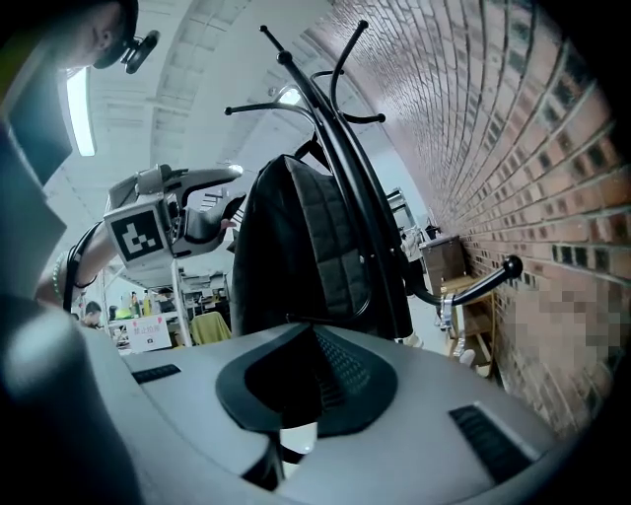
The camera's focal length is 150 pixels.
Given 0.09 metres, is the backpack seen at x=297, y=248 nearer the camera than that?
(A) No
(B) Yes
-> A
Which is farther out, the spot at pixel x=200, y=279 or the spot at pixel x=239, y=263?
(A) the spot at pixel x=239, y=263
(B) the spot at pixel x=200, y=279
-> B
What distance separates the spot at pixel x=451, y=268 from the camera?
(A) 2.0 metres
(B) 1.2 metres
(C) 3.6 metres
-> B
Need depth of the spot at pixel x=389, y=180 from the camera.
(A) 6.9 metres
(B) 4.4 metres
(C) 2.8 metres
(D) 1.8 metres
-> B
